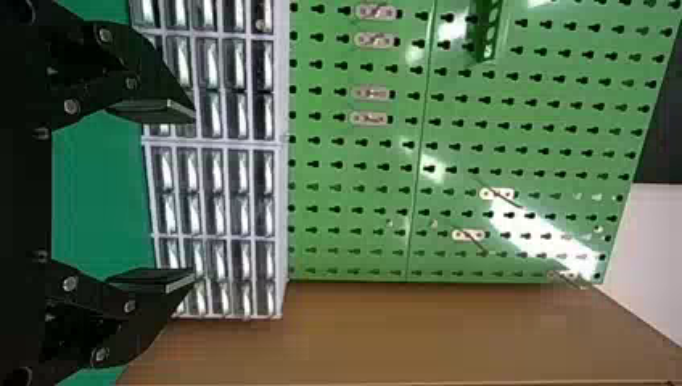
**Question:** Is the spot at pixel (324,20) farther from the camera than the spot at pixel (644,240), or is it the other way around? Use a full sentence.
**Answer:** In terms of distance to the camera, between the spot at pixel (324,20) and the spot at pixel (644,240) the larger belongs to the spot at pixel (644,240).

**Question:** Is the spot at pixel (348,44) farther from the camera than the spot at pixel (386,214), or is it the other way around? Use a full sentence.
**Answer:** In terms of distance to the camera, between the spot at pixel (348,44) and the spot at pixel (386,214) the larger belongs to the spot at pixel (386,214).

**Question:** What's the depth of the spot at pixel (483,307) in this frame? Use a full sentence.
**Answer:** In this image, the depth of the spot at pixel (483,307) is roughly 33.3 inches.

